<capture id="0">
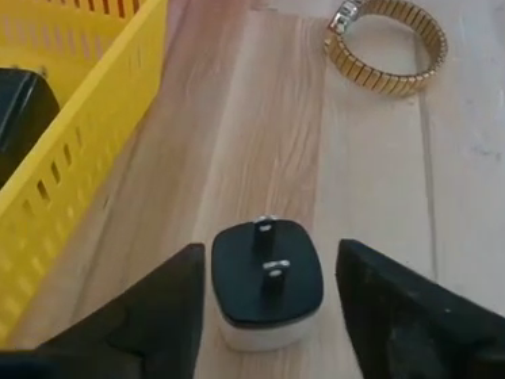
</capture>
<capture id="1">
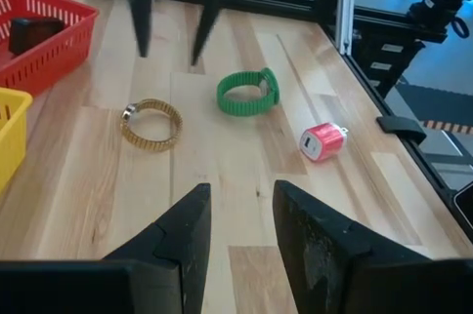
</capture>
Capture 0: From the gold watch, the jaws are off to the left as seen in the photo.
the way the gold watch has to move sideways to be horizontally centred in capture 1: right.
